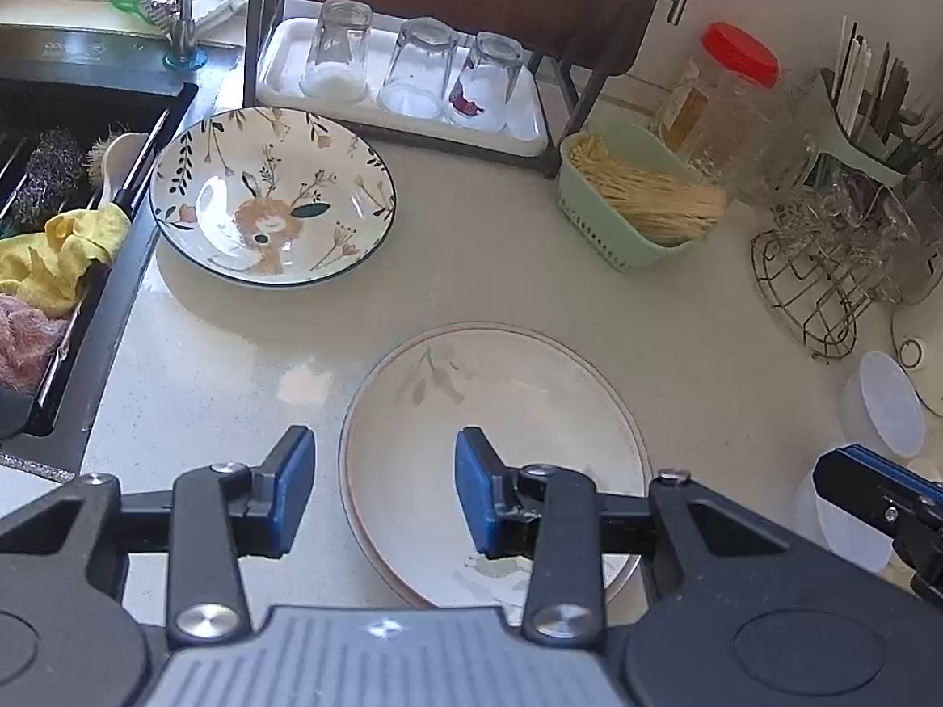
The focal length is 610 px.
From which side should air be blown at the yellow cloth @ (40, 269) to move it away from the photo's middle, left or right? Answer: right
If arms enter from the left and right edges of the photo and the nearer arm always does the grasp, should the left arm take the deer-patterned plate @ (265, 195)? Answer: yes
